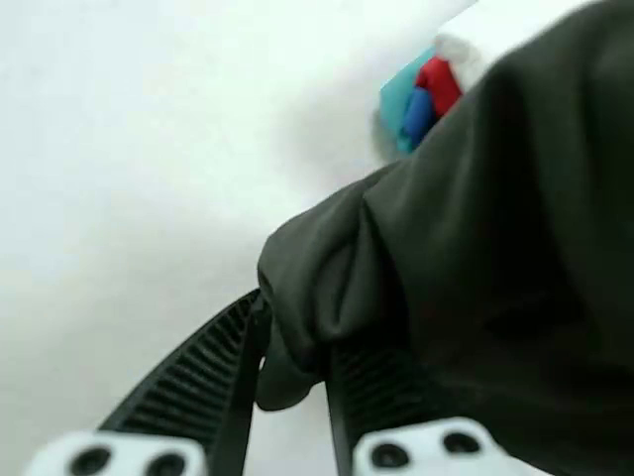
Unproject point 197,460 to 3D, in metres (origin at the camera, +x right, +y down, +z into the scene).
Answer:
(-0.019, 0.035, 0.071)

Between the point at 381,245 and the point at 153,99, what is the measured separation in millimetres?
217

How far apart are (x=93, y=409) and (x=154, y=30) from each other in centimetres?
23.2

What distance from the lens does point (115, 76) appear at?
0.280 meters

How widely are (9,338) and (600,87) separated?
0.303 meters

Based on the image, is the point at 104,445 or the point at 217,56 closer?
the point at 104,445

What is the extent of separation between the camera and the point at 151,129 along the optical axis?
0.277 metres

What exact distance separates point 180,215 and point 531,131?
0.221 meters

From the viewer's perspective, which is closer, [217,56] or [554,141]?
[554,141]

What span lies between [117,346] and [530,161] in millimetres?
246

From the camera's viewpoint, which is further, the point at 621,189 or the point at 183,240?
the point at 183,240

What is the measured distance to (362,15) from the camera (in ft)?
0.948

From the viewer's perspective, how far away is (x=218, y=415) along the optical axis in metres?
0.087

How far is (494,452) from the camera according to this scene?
7.1 cm

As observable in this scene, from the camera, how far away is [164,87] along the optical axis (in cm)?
28.0

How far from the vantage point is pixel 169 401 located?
0.288 feet

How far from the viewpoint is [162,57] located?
0.283 meters

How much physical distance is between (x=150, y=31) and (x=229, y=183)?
0.363 feet

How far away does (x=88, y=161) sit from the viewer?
0.274 metres

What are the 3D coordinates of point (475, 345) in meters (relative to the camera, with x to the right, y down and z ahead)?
(0.039, 0.026, 0.110)

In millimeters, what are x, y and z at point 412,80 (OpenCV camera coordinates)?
(58, -95, 272)
